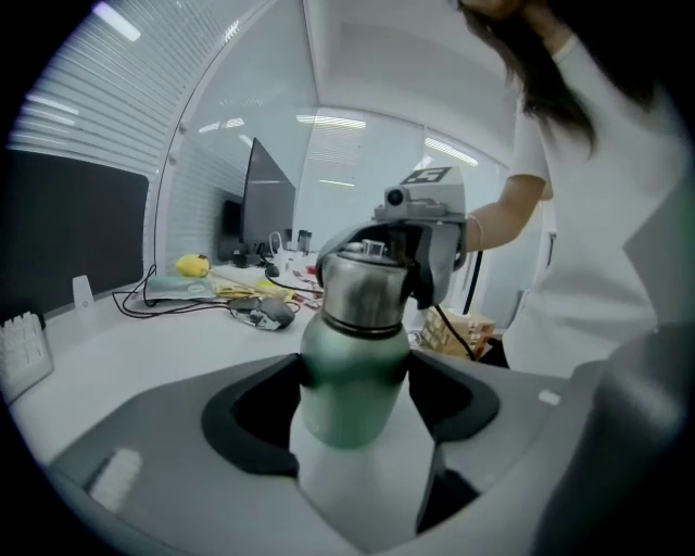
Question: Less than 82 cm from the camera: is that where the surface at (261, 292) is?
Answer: Yes.

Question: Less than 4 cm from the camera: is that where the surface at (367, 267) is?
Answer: No.

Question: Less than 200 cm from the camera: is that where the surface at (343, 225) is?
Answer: Yes.

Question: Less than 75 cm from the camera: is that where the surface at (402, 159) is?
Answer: No.

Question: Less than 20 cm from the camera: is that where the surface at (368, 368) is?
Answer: Yes.

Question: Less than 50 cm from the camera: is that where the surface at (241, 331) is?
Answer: Yes.

